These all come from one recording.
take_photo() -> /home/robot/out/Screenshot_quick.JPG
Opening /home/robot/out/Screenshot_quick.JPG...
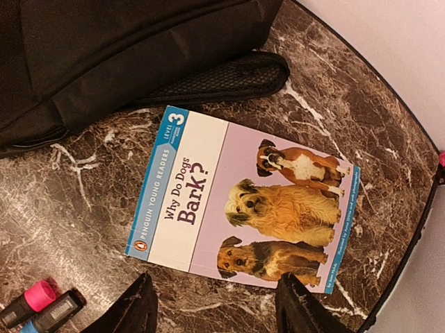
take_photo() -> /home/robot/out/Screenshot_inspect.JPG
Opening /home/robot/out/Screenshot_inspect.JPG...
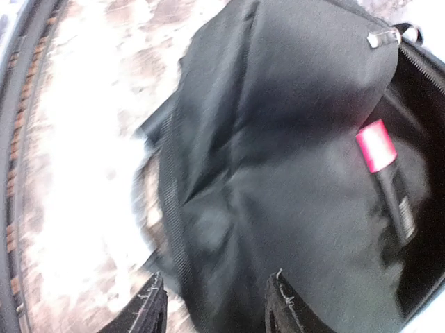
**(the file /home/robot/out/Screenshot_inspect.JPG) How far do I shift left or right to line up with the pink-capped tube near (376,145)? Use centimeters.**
11.6 centimeters to the right.

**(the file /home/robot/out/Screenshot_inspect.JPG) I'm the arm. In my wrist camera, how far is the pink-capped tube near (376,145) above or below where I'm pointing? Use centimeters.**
3.8 centimeters up.

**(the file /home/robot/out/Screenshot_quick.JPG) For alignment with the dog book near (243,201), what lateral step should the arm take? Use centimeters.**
Probably 2.5 centimeters to the right.

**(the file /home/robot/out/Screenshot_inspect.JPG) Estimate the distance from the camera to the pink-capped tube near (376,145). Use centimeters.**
It's roughly 14.7 centimeters from the lens.

